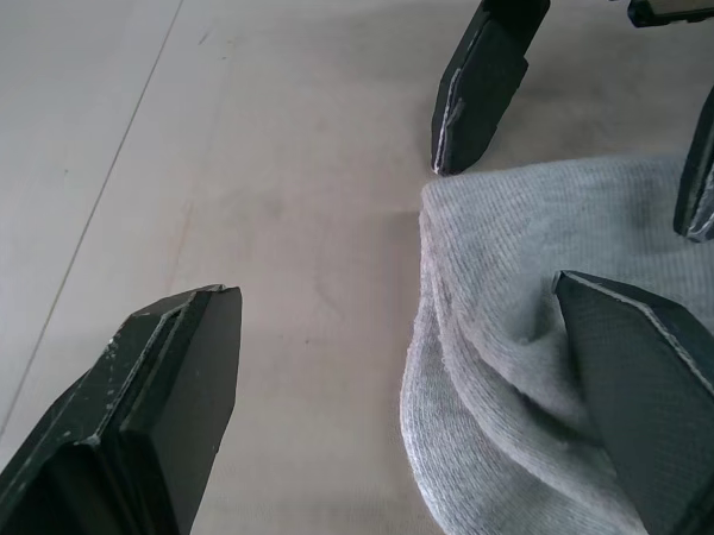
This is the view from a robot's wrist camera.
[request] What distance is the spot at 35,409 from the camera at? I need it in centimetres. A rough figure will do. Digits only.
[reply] 13
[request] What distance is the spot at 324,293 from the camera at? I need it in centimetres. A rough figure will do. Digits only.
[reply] 14
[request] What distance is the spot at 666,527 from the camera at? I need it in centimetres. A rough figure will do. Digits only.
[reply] 7
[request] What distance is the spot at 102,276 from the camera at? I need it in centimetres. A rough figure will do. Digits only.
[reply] 15
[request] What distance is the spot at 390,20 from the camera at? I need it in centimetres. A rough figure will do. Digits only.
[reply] 20
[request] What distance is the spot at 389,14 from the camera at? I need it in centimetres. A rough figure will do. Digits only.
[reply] 21
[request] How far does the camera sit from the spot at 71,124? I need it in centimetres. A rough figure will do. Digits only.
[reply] 19
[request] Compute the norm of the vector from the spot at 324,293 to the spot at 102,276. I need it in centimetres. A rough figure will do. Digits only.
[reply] 7
